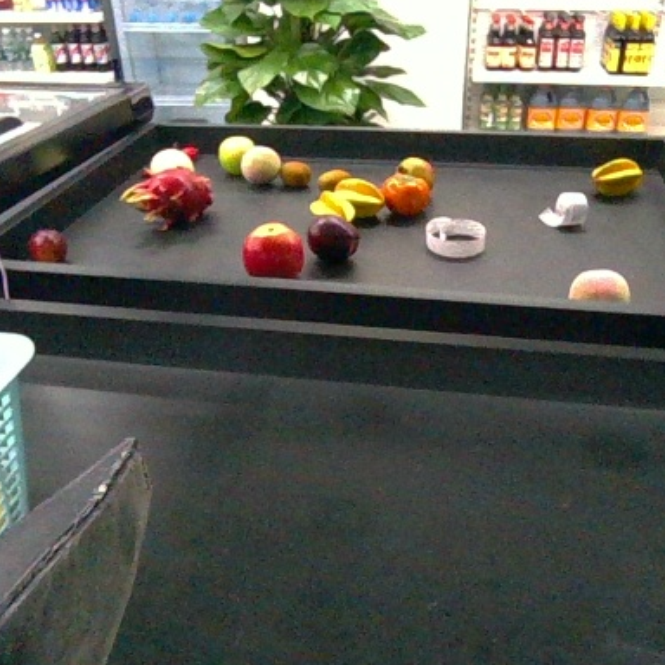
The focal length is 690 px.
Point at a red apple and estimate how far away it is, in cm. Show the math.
Location: (271, 250)
Endpoints: (243, 250), (302, 250)
Span in pixels = 302 − 243 = 59 px
True span ≈ 9.0 cm
Distance = focal length × true span / span in pixels = 690 × 9.0 / 59 = 105.3 cm
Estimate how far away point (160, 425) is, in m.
0.778
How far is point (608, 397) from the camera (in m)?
0.782
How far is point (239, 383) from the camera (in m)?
0.838
